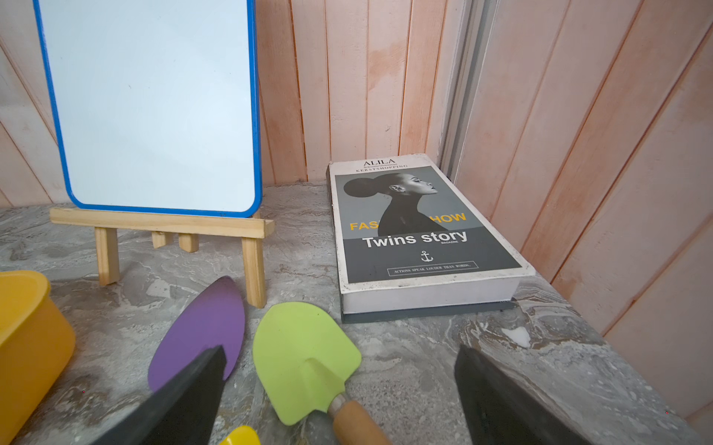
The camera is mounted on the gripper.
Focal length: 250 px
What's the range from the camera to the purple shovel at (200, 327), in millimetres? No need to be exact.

226

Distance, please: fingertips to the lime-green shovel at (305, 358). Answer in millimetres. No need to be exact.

129

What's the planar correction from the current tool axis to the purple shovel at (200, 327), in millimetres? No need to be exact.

left: 130 and down: 95

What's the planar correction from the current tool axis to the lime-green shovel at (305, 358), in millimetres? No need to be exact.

left: 32 and down: 101

